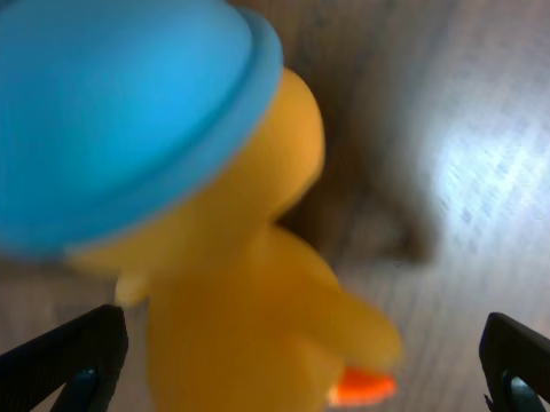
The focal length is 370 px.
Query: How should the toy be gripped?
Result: Gently, around its body.
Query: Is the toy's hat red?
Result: No, the hat is blue.
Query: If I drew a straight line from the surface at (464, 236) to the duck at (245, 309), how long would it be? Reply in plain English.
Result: The distance is about 67 mm.
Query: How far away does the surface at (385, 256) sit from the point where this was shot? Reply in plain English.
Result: Roughly 108 mm.
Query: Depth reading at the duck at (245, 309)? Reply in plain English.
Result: Estimated at 78 mm.
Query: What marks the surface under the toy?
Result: It has a streaky, wood-like grain.
